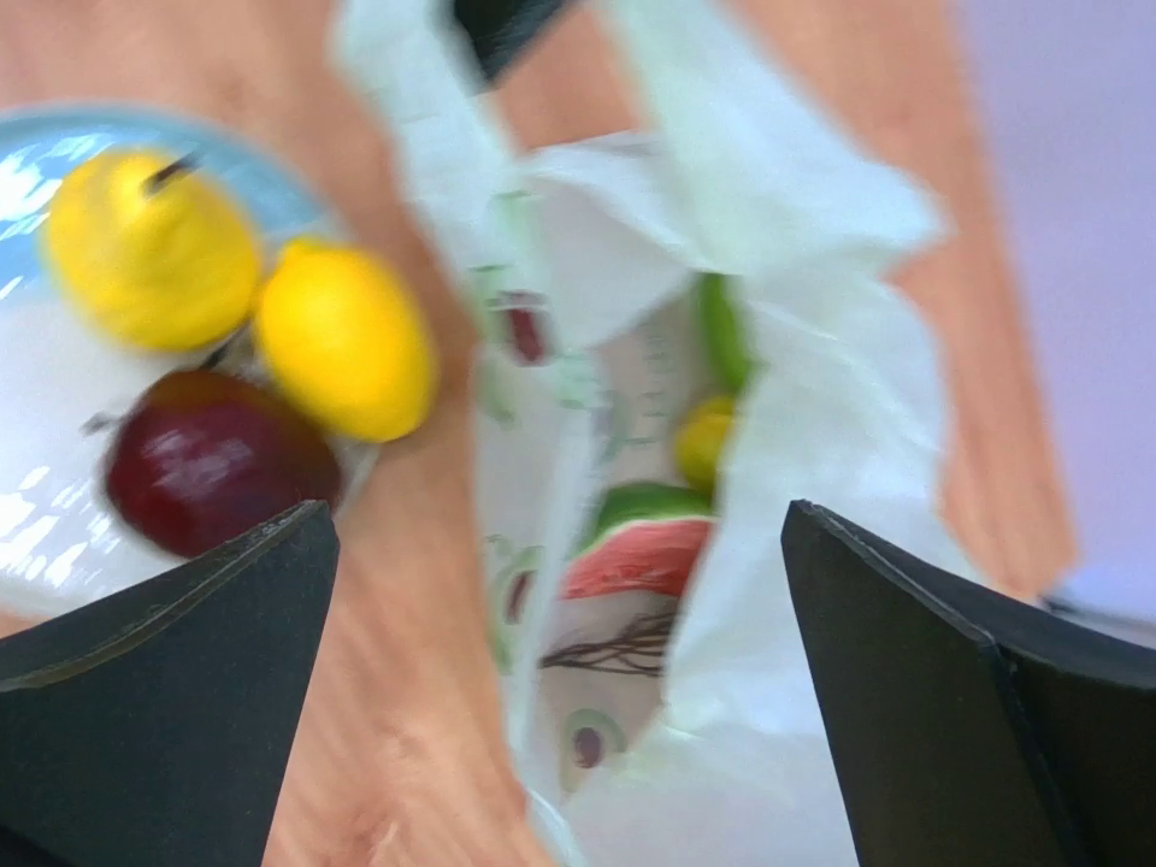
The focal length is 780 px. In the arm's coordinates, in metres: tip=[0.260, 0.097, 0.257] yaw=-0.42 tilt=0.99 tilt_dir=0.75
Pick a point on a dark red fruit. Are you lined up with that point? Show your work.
Dark red fruit: at (220, 459)
Going straight down, the gripper lands at: (333, 474)
Offset right in the picture ≈ -0.044 m
Offset up in the picture ≈ 0.007 m
Picture right, in the arm's axes = (cos(yaw), sin(yaw)) = (cos(-0.42), sin(-0.42)) = (0.913, -0.408)
Picture up, in the arm's axes = (-sin(yaw), cos(yaw)) = (0.408, 0.913)
Move = offset right × picture right + offset up × picture up = -0.044 × (0.913, -0.408) + 0.007 × (0.408, 0.913) = (-0.037, 0.024) m
Target = tip + move = (0.260, 0.097) + (-0.037, 0.024) = (0.223, 0.121) m
Distance to move = √((-0.037)² + 0.024²) = 0.044 m
Lined up (within 0.02 m)? 0.044 ≥ 0.02, so no
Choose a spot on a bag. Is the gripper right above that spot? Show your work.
Bag: at (676, 766)
Going straight down, the gripper lands at: (333, 474)
Offset right in the picture ≈ 0.110 m
Offset up in the picture ≈ -0.113 m
Picture right, in the arm's axes = (cos(yaw), sin(yaw)) = (cos(-0.42), sin(-0.42)) = (0.913, -0.408)
Picture up, in the arm's axes = (-sin(yaw), cos(yaw)) = (0.408, 0.913)
Move = offset right × picture right + offset up × picture up = 0.110 × (0.913, -0.408) + (-0.113) × (0.408, 0.913) = (0.054, -0.148) m
Target = tip + move = (0.260, 0.097) + (0.054, -0.148) = (0.314, -0.051) m
Distance to move = √(0.054² + (-0.148)²) = 0.158 m
Lined up (within 0.02 m)? 0.158 ≥ 0.02, so no
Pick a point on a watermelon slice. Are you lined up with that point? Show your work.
Watermelon slice: at (649, 531)
Going straight down, the gripper lands at: (333, 474)
Offset right in the picture ≈ 0.152 m
Offset up in the picture ≈ -0.034 m
Picture right, in the arm's axes = (cos(yaw), sin(yaw)) = (cos(-0.42), sin(-0.42)) = (0.913, -0.408)
Picture up, in the arm's axes = (-sin(yaw), cos(yaw)) = (0.408, 0.913)
Move = offset right × picture right + offset up × picture up = 0.152 × (0.913, -0.408) + (-0.034) × (0.408, 0.913) = (0.125, -0.093) m
Target = tip + move = (0.260, 0.097) + (0.125, -0.093) = (0.385, 0.004) m
Distance to move = √(0.125² + (-0.093)²) = 0.156 m
Lined up (within 0.02 m)? 0.156 ≥ 0.02, so no
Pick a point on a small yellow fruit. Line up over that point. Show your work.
Small yellow fruit: at (344, 341)
Going straight down, the gripper lands at: (333, 474)
Offset right in the picture ≈ 0.002 m
Offset up in the picture ≈ 0.051 m
Picture right, in the arm's axes = (cos(yaw), sin(yaw)) = (cos(-0.42), sin(-0.42)) = (0.913, -0.408)
Picture up, in the arm's axes = (-sin(yaw), cos(yaw)) = (0.408, 0.913)
Move = offset right × picture right + offset up × picture up = 0.002 × (0.913, -0.408) + 0.051 × (0.408, 0.913) = (0.023, 0.046) m
Target = tip + move = (0.260, 0.097) + (0.023, 0.046) = (0.283, 0.143) m
Distance to move = √(0.023² + 0.046²) = 0.051 m
Already lined up (within 0.02 m)? 0.051 ≥ 0.02, so no
